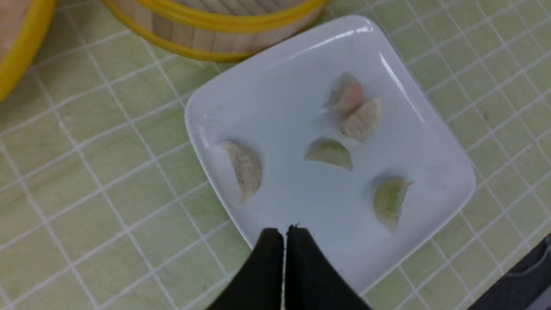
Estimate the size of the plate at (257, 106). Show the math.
Real size ≈ 23.6 cm
Edge pixels: (257, 55), (401, 261)
Apparent size = sqrt((401 - 257)^2 + (261 - 55)^2) = 251 px
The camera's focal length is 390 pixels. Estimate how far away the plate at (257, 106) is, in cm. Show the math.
Distance from the camera = focal length * real size / apparent size = 390 * 23.6 / 251 = 36.7 cm
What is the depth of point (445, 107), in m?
0.437
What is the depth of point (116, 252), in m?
0.318
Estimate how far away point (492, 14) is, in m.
0.486
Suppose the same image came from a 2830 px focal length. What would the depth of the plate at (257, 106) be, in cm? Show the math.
Distance from the camera = focal length * real size / apparent size = 2830 * 23.6 / 251 = 266.1 cm
